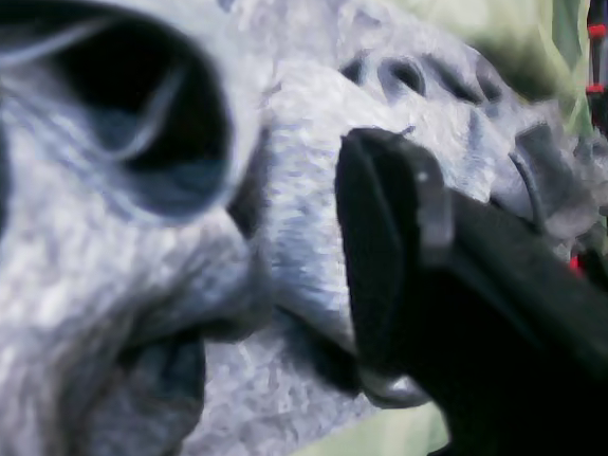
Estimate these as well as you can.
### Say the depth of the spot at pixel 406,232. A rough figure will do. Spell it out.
eight centimetres

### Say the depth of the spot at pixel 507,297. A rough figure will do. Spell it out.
seven centimetres

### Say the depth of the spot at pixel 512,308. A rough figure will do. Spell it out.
seven centimetres

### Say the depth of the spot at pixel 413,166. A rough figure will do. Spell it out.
eight centimetres

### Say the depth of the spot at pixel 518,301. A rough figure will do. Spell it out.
seven centimetres

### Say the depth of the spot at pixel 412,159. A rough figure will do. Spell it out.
eight centimetres

